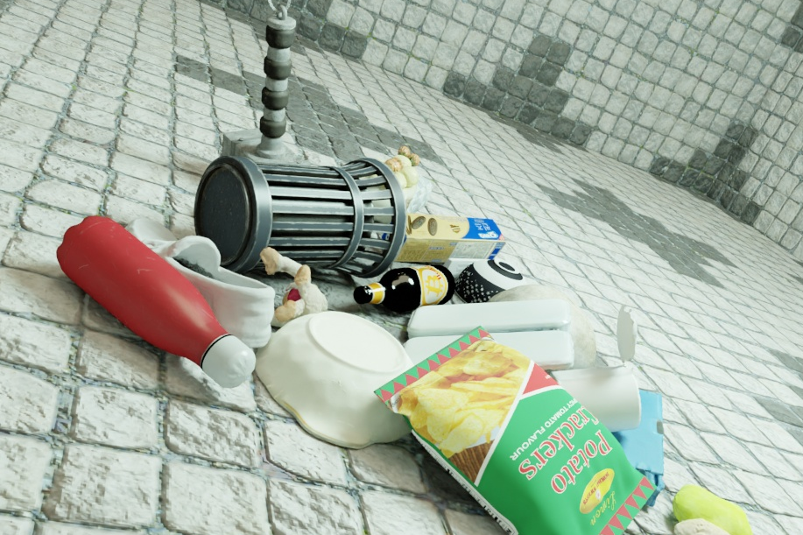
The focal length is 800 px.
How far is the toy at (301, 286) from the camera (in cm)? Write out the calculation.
Opposite edges: (267, 246), (281, 326)
True span: about 9.3 cm
Span in pixels = sqrt((281 - 267)^2 + (326 - 246)^2) = 81 px
Distance = focal length * true span / span in pixels = 800 * 9.3 / 81 = 91.9 cm
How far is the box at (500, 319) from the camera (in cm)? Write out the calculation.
Opposite edges: (405, 341), (573, 341)
True span: about 20.5 cm
Span in pixels = 573 - 405 = 168 px
Distance = focal length * true span / span in pixels = 800 * 20.5 / 168 = 97.6 cm
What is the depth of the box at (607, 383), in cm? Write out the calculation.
Opposite edges: (557, 383), (630, 314)
True span: about 11.6 cm
Span in pixels = sqrt((630 - 557)^2 + (383 - 314)^2) = 100 px
Distance = focal length * true span / span in pixels = 800 * 11.6 / 100 = 92.8 cm
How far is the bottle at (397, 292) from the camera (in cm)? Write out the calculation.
Opposite edges: (355, 302), (453, 277)
True span: about 13.5 cm
Span in pixels = sqrt((453 - 355)^2 + (302 - 277)^2) = 101 px
Distance = focal length * true span / span in pixels = 800 * 13.5 / 101 = 106.9 cm
